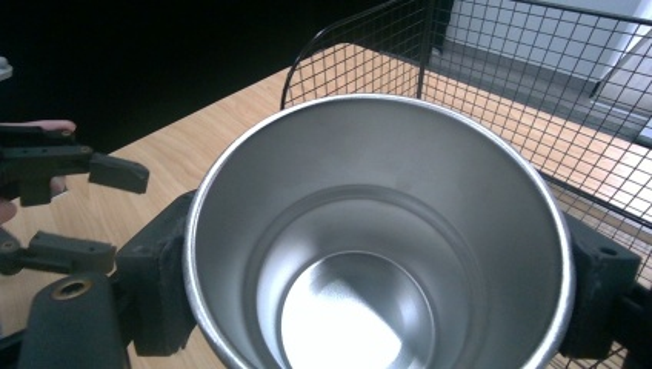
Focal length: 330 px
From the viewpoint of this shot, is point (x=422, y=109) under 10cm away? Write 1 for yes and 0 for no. 1
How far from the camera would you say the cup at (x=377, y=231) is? About 11.3cm.
